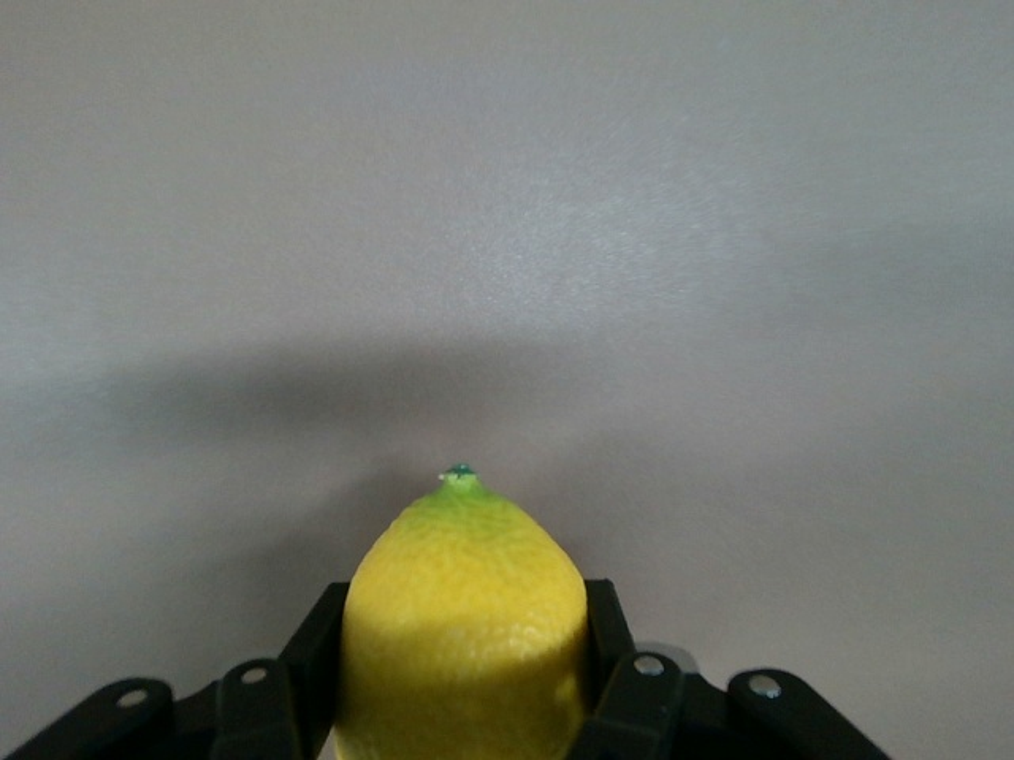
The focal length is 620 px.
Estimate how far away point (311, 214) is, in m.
0.185
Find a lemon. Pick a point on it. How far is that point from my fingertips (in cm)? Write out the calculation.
Where the fingertips would meet: at (470, 605), depth: about 16.4 cm
Lemon: at (466, 621), depth: about 11.6 cm
Ahead = object depth - fingertip depth = 11.6 - 16.4 = -4.8 cm
Right of the fingertips: about 0.2 cm
Down from the fingertips: about -1.4 cm
Distance = sqrt(ahead^2 + right^2 + down^2) = sqrt((-4.8)^2 + 0.2^2 + (-1.4)^2) = 5.0 cm
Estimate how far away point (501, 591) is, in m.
0.121
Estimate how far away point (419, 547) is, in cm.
13.2
